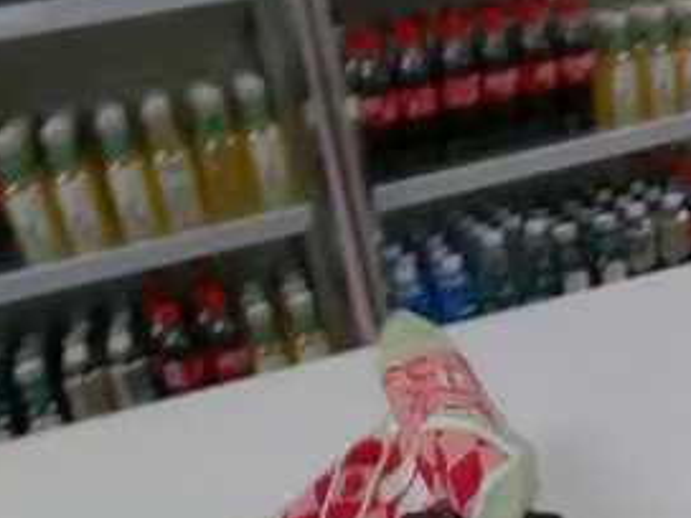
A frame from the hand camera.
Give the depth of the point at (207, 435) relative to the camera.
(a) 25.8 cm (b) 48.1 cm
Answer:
(b)
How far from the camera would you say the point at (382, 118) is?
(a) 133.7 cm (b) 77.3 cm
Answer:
(a)
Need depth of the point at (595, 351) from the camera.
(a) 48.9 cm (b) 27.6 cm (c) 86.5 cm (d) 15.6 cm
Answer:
(a)
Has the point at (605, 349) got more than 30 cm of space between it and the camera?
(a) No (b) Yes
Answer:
(b)
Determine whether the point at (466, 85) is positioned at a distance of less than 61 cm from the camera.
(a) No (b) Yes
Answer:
(a)
